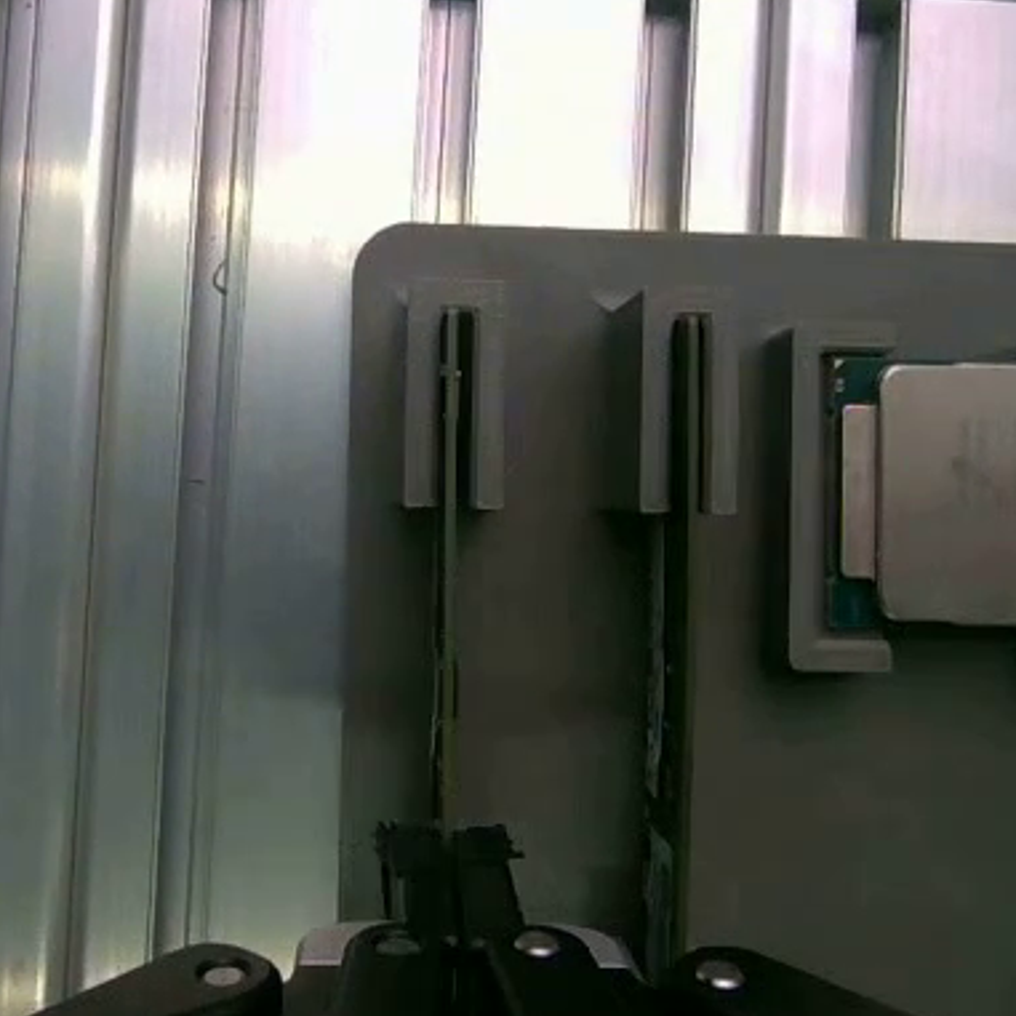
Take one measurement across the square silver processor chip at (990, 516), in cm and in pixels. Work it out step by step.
Real size: about 4.2 cm
Opposite edges: (990, 366), (990, 625)
Apparent size = 625 - 366 = 259 px
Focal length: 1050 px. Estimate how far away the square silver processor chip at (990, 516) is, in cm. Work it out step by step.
Distance = focal length * real size / apparent size = 1050 * 4.2 / 259 = 17.0 cm
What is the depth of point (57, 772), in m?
0.187
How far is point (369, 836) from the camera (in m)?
0.182
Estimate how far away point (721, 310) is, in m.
0.162
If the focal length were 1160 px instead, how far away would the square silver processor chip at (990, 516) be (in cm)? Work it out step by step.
Distance = focal length * real size / apparent size = 1160 * 4.2 / 259 = 18.8 cm
